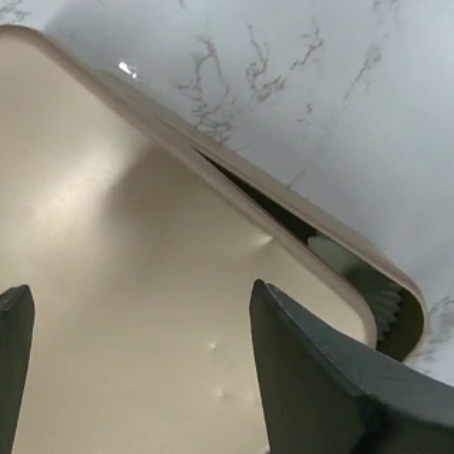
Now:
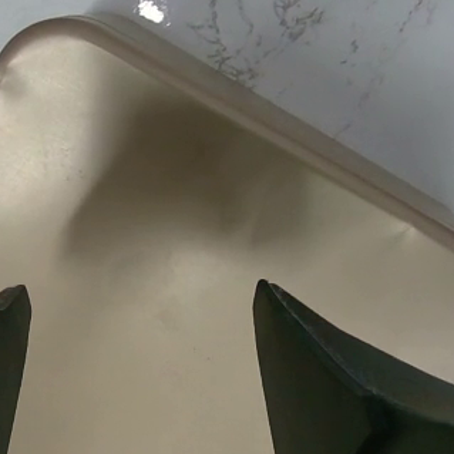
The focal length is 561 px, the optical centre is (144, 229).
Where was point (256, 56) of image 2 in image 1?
[231, 112]
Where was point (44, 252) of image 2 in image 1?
[58, 262]
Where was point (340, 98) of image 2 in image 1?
[298, 149]
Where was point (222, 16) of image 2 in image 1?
[204, 79]
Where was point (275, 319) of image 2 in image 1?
on the gripper
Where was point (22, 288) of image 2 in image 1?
on the gripper
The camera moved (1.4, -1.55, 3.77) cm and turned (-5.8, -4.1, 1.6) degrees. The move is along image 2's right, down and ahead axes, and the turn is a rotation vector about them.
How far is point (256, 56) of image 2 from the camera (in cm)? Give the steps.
Match in image 1: (231, 112)
Lens distortion: small
Corrected for the turn = (231, 112) rotated by (5.8, 4.1, -1.6) degrees = (271, 46)
Parallax in x = 271 − 256 = 15 px
Pixels from centre = 271 − 144 = 127 px
Depth = (focal length × move right − pixels from centre × move ahead) ÷ parallax = (561 × 1.4 − 127 × 3.77) ÷ 15 = (785.4 − 478.79) ÷ 15 = 306.61 ÷ 15 = 20.4 cm
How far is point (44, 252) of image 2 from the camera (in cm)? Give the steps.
Match in image 1: (58, 262)
Lens distortion: small
Corrected for the turn = (58, 262) rotated by (5.8, 4.1, -1.6) degrees = (99, 207)
Parallax in x = 99 − 44 = 55 px
Pixels from centre = 99 − 144 = -45 px
Depth = (focal length × move right − pixels from centre × move ahead) ÷ parallax = (561 × 1.4 − (-45) × 3.77) ÷ 55 = (785.4 − (-169.65)) ÷ 55 = 955.05 ÷ 55 = 17.4 cm
